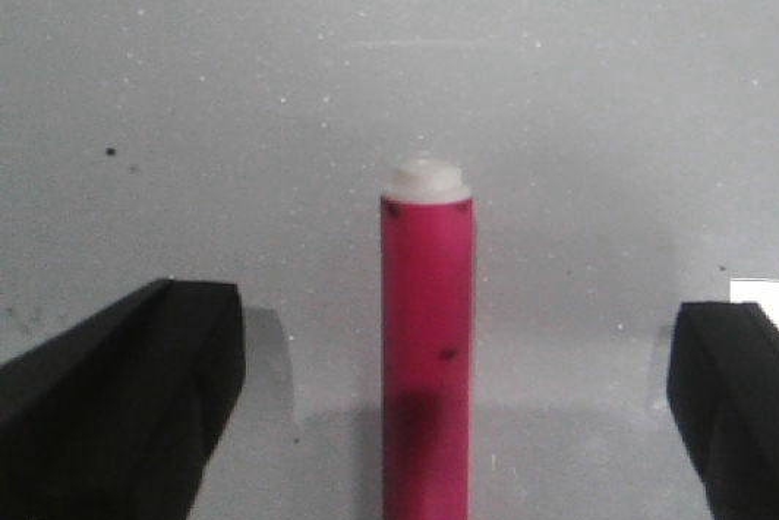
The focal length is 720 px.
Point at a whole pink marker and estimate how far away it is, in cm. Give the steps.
Position in the image: (428, 226)
Opposite edges: (384, 360), (470, 360)
Size in pixels = 470 - 384 = 86 px
True size ≈ 1.5 cm
Depth = focal length * true size / size in pixels = 720 * 1.5 / 86 = 12.6 cm
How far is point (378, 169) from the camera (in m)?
0.132
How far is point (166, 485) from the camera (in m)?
0.078
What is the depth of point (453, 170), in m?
0.129
